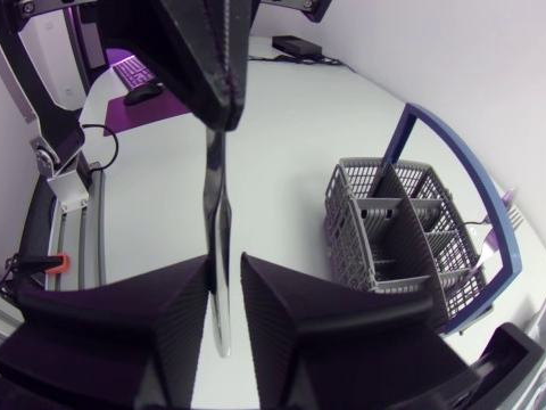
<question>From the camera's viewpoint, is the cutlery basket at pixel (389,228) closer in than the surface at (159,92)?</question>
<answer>Yes</answer>
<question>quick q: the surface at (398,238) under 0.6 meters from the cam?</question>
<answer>Yes</answer>
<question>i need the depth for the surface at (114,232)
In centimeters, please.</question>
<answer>Estimated at 34.7 centimeters.</answer>
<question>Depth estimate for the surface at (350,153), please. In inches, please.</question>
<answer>Close to 20.4 inches.</answer>
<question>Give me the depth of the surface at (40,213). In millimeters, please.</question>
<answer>Roughly 1224 millimeters.</answer>
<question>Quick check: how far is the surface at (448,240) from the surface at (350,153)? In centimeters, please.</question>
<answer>I get 30.3 centimeters.</answer>
